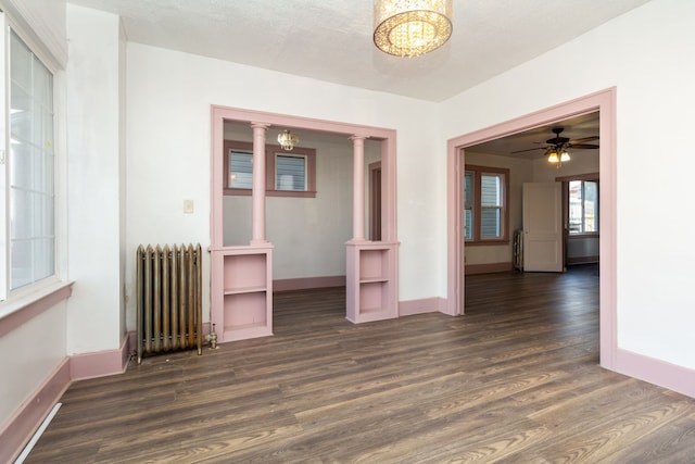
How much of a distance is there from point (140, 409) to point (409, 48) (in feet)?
8.64

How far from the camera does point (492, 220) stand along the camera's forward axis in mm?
7992

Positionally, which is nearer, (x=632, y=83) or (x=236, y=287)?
(x=632, y=83)

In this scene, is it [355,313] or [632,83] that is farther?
[355,313]

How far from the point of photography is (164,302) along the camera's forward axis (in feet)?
9.16

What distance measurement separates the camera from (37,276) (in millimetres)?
2115

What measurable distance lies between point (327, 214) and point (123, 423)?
15.2 feet

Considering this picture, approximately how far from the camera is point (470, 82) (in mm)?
3809

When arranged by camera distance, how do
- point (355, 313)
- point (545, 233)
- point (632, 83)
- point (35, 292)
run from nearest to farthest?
1. point (35, 292)
2. point (632, 83)
3. point (355, 313)
4. point (545, 233)

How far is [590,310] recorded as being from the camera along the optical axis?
14.4 ft

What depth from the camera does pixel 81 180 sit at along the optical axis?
247 cm

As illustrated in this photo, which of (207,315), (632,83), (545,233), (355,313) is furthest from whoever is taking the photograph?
(545,233)

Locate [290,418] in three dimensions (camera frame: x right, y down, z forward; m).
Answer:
(-0.32, 1.05, 1.95)

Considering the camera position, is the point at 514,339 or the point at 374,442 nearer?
the point at 374,442

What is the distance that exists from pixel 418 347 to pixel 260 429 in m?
1.69

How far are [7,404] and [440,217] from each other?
4092 millimetres

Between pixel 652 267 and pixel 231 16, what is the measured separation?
354 centimetres

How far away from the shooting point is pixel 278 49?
3.10 m

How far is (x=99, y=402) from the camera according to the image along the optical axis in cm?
212

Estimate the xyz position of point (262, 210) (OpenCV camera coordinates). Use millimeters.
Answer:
(-885, -225, 3604)

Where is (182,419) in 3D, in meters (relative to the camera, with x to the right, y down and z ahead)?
(-0.92, 1.05, 1.93)

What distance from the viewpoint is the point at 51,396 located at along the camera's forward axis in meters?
2.09

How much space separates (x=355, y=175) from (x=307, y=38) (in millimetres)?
1589
